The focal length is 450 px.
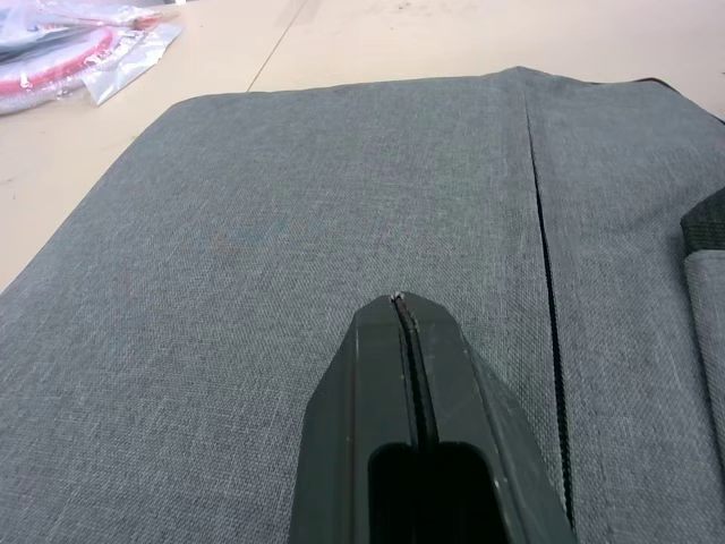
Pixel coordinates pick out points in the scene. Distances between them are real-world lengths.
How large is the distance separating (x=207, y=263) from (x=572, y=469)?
0.100 metres

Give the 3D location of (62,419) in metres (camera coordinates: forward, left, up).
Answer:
(0.101, 0.068, -0.034)

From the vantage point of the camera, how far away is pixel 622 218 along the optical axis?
11.9cm

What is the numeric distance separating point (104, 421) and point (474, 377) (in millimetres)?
82

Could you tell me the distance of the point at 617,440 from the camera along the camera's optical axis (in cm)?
7.7

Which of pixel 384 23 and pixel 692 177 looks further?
pixel 384 23

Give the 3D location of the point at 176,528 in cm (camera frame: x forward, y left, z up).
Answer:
(8.1, 3.4, -4.7)

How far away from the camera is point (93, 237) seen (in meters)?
0.143

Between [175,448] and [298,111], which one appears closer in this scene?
[175,448]

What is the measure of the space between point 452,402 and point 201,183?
12.3cm

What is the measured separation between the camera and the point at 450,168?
5.54 inches

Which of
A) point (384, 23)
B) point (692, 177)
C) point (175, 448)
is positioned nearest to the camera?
point (175, 448)

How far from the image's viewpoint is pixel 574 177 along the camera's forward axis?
0.435ft

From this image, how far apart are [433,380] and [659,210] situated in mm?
93

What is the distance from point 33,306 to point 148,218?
4.1 centimetres

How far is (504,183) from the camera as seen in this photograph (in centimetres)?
13.3

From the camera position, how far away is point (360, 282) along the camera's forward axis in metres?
0.112

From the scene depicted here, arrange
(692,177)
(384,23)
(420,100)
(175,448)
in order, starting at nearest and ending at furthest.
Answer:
(175,448), (692,177), (420,100), (384,23)

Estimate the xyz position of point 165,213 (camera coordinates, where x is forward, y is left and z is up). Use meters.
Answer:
(0.144, 0.063, 0.018)

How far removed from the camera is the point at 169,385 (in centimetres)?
10.1

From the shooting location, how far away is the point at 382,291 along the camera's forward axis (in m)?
0.108

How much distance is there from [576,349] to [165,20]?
20.99 inches

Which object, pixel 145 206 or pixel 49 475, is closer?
pixel 49 475
